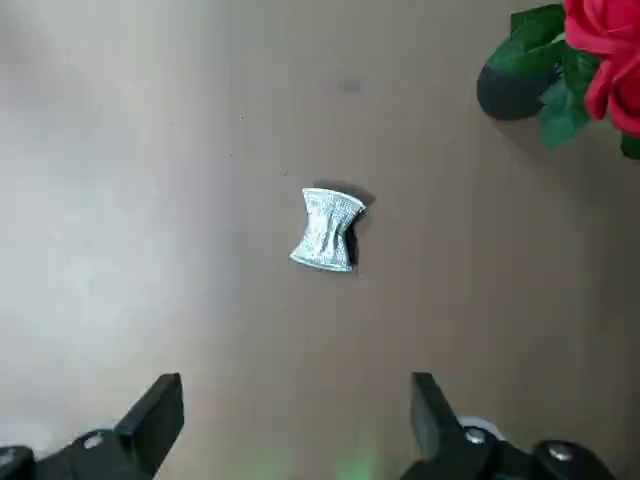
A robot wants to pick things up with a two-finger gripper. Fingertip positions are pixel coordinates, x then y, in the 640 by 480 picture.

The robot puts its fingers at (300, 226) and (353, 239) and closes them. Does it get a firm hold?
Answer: Yes

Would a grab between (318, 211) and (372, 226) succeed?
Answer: No

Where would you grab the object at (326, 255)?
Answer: [[303, 215], [353, 238]]

